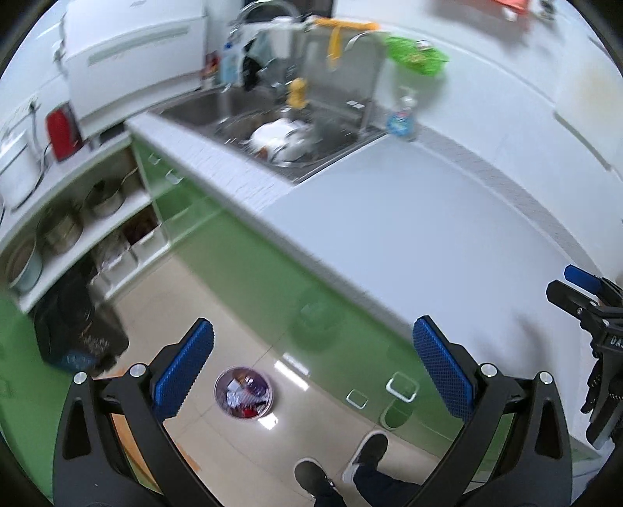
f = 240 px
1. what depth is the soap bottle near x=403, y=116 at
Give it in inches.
About 21.1 inches.
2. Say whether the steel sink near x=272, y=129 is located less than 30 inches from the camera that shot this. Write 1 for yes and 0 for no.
1
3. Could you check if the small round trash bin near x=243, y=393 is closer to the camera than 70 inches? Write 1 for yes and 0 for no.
1
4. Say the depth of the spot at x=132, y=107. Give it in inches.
About 22.8 inches.
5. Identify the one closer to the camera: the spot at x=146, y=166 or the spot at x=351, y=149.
The spot at x=351, y=149.
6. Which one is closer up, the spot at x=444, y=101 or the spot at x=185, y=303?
The spot at x=444, y=101.
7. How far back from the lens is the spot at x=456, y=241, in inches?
About 14.0 inches.
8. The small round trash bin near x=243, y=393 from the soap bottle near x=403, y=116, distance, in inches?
About 43.1 inches.
